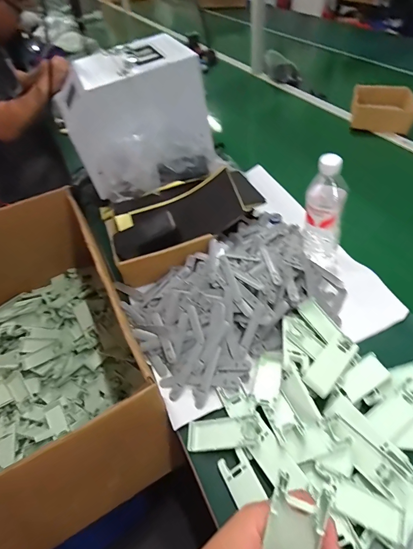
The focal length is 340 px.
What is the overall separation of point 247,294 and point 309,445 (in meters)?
0.235

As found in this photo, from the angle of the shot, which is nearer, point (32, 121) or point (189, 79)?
point (189, 79)

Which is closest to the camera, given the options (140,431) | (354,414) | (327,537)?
(327,537)

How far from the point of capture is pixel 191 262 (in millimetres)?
654

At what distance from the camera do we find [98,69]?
0.897 meters

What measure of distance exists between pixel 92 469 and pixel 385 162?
1.249 metres

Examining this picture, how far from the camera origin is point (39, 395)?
34.46 inches

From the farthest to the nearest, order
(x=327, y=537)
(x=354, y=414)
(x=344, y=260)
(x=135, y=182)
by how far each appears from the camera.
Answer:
(x=135, y=182) → (x=344, y=260) → (x=354, y=414) → (x=327, y=537)

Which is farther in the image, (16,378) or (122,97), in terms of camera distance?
(16,378)

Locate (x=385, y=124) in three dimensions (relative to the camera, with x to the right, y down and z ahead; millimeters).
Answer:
(562, -472, 1034)

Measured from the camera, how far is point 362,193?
1288 millimetres

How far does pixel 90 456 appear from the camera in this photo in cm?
49.8

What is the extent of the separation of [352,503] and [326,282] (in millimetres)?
350

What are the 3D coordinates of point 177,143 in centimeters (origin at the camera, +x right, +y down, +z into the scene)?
(-6.8, -31.3, 80.0)

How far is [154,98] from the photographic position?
26.65 inches

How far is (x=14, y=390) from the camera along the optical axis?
90.0cm

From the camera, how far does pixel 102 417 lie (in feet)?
1.544

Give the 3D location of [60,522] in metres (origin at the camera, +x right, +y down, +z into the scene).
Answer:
(-0.222, 0.377, 0.533)

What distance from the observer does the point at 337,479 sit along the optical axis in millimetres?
423

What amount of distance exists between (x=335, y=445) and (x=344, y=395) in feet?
0.262

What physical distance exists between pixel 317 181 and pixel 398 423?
380 mm

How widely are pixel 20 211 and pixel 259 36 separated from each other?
4.123ft

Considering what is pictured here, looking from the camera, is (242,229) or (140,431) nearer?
(140,431)
